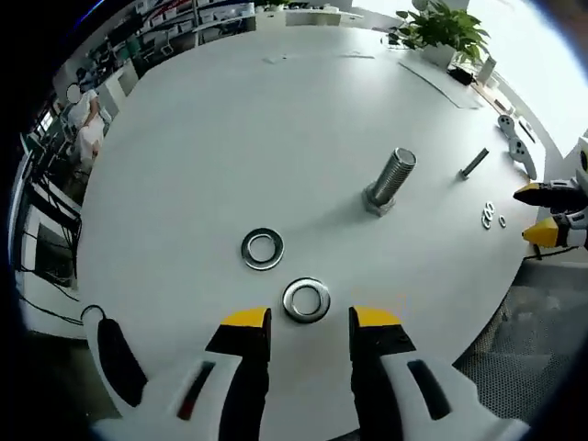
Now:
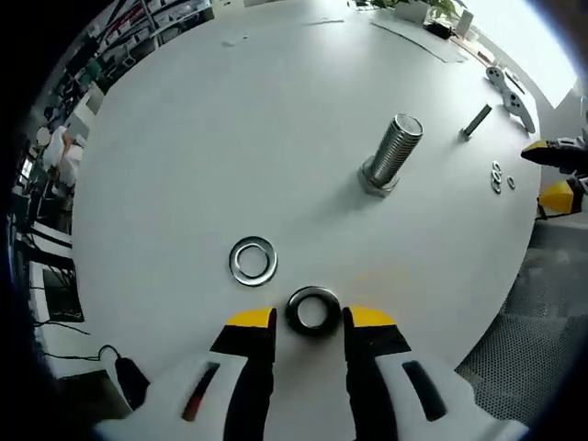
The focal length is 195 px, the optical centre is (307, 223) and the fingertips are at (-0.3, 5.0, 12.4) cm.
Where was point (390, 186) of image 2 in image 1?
[387, 207]
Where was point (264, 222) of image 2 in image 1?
[275, 218]
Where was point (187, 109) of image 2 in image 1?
[220, 113]
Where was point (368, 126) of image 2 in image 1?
[377, 156]
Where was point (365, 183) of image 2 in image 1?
[366, 202]
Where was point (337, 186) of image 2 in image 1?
[342, 201]
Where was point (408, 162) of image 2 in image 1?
[404, 187]
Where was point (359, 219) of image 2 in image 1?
[358, 232]
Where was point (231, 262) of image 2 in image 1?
[243, 247]
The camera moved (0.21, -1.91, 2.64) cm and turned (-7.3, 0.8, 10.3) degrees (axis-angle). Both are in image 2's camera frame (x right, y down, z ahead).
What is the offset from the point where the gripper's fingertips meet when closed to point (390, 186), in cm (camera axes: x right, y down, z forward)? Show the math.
In image 1: (387, 207)
Lens distortion: small
Without the rotation = (387, 207) rotated by (7.3, -0.8, -10.3) degrees = (379, 168)
Parallax in y = 168 - 186 = -18 px
Pixels from centre = 168 - 223 = -55 px
Depth = (focal length · move down - pixels from centre · move ahead) / parallax = (195 · (-1.91) - (-55) · 2.64) / (-18) = (-372.45 - (-145.2)) / (-18) = -227.25 / (-18) = 12.6 cm
Right of the camera ≈ 5.8 cm
Down from the camera ≈ -2.5 cm
Offset = (right, down, depth) - fingertips = (5.8, -2.5, 12.6) - (-0.3, 5.0, 12.4) = (6.1, -7.5, 0.2) cm
Between the fingers? no
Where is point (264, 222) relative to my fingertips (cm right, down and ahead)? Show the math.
In image 1: (275, 218)
Lens distortion: small
Without the rotation = (275, 218) rotated by (7.3, -0.8, -10.3) degrees = (269, 199)
Parallax in y = 199 - 222 = -23 px
Pixels from centre = 199 - 223 = -24 px
Depth = (focal length · move down - pixels from centre · move ahead) / parallax = (195 · (-1.91) - (-24) · 2.64) / (-23) = (-372.45 - (-63.36)) / (-23) = -309.09 / (-23) = 13.4 cm
Right of the camera = (x - centre x) · depth / focal length = (264 - 307) · 13.4 / 195 = -3.0 cm
Down from the camera = (y - centre y) · depth / focal length = (222 - 223) · 13.4 / 195 = -0.1 cm
Offset = (right, down, depth) - fingertips = (-3.0, -0.1, 13.4) - (-0.3, 5.0, 12.4) = (-2.7, -5.1, 1.0) cm
Between the fingers? no
